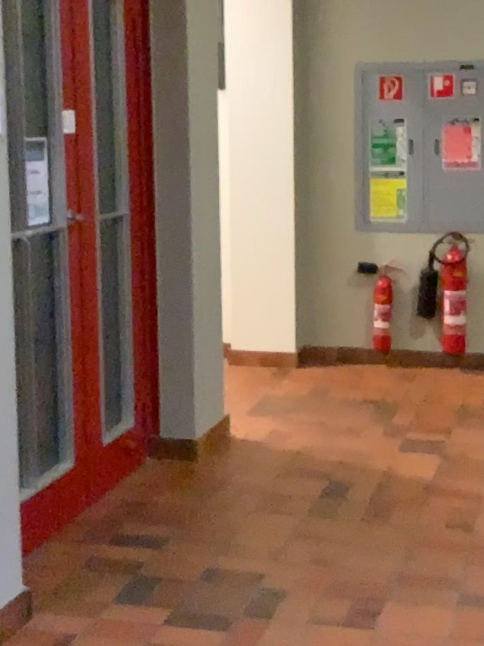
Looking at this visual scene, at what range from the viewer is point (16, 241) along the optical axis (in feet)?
12.3

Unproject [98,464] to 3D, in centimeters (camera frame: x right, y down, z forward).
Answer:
(-54, 53, 431)

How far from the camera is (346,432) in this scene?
5005mm

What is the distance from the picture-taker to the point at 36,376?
3.93m

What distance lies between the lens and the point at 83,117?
4118 mm

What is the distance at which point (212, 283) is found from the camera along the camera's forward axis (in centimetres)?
474

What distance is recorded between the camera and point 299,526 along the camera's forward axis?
395 cm

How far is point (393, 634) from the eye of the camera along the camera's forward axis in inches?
124

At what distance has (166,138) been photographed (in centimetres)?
450

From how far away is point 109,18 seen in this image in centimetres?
425

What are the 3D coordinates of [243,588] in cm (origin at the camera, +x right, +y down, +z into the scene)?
(1, 80, 346)
